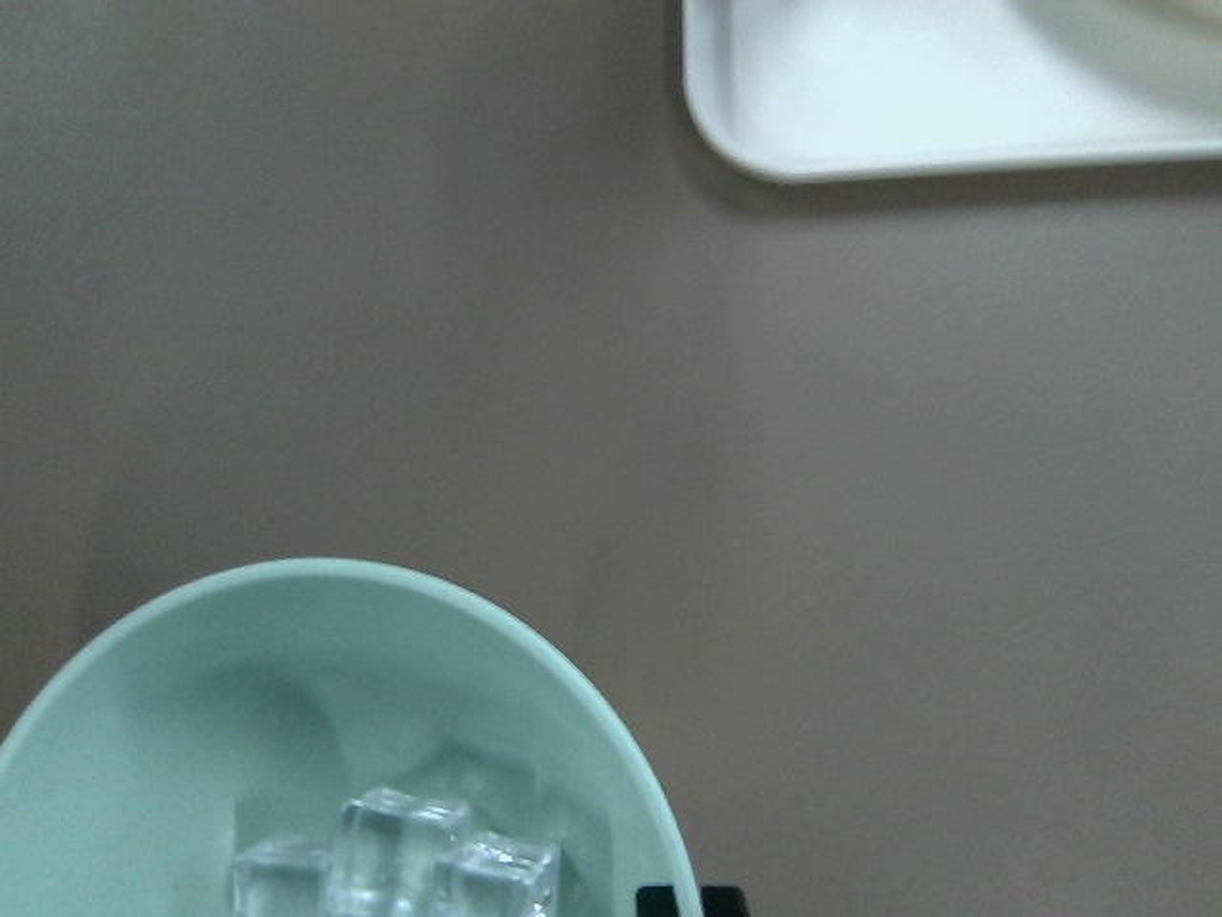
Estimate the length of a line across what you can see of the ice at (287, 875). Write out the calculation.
True size ≈ 1.9 cm
Opposite edges: (233, 875), (325, 875)
Apparent size = 325 - 233 = 92 px
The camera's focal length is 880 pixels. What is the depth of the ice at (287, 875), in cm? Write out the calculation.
Depth = focal length · true size / apparent size = 880 · 1.9 / 92 = 18.2 cm
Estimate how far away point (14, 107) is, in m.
0.298
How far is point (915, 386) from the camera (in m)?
0.256
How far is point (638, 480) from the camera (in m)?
0.260
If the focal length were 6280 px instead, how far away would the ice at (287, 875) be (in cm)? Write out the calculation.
Depth = focal length · true size / apparent size = 6280 · 1.9 / 92 = 129.7 cm
